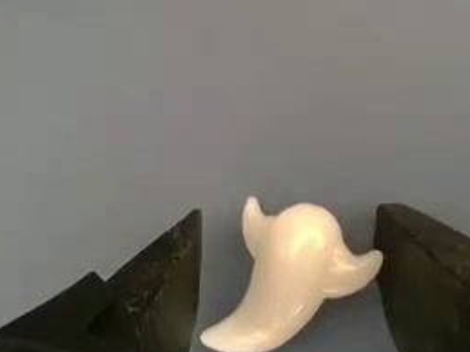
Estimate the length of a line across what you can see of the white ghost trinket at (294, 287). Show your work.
Physical size ≈ 2.5 cm
Opposite edges: (274, 350), (322, 207)
Size in pixels = √((322 − 274)² + (350 − 207)²) = 151 px
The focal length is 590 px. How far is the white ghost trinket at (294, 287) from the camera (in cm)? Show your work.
Depth = focal length × physical size / size in pixels = 590 × 2.5 / 151 = 9.8 cm
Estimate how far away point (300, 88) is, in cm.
11.1
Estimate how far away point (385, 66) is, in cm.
11.0
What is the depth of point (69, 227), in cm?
11.2
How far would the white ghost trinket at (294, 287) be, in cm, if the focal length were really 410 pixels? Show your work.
Depth = focal length × physical size / size in pixels = 410 × 2.5 / 151 = 6.8 cm
